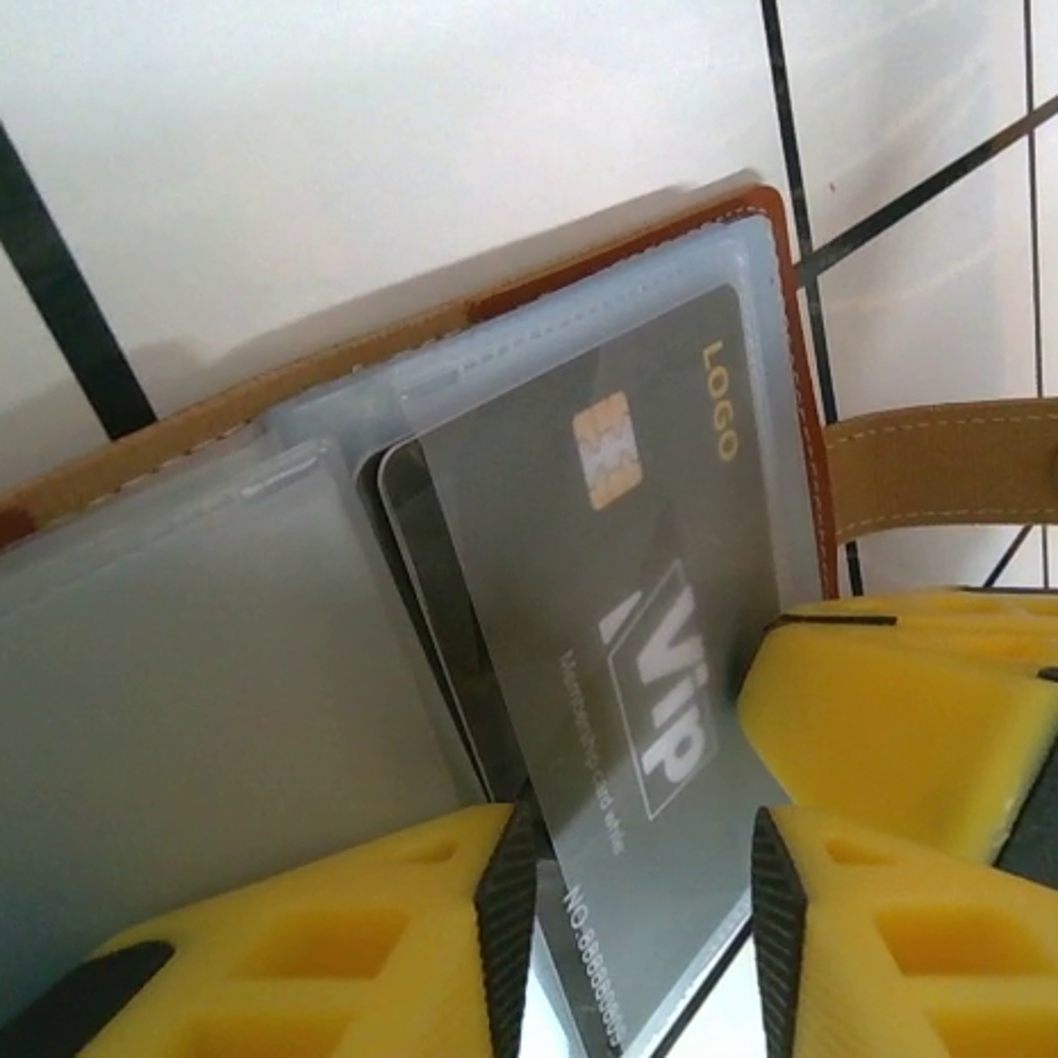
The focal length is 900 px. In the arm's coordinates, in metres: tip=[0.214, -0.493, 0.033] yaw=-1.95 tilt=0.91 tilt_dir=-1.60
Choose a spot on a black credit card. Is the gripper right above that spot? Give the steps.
Black credit card: pixel (601, 490)
Going straight down, the gripper lands at: (565, 810)
Gap right in the picture: about 0.006 m
Gap up in the picture: about 0.036 m
Picture right, in the arm's axes = (cos(yaw), sin(yaw)) = (cos(-1.95), sin(-1.95)) = (-0.370, -0.929)
Picture up, in the arm's axes = (-sin(yaw), cos(yaw)) = (0.929, -0.370)
Move = gap right * picture right + gap up * picture up = 0.006 * (-0.370, -0.929) + 0.036 * (0.929, -0.370) = (0.031, -0.019) m
Target = tip + move = (0.214, -0.493) + (0.031, -0.019) = (0.245, -0.512) m
Distance to move = sqrt(0.031^2 + (-0.019)^2) = 0.036 m
Lined up (within 0.02 m)? 0.036 >= 0.02, so no
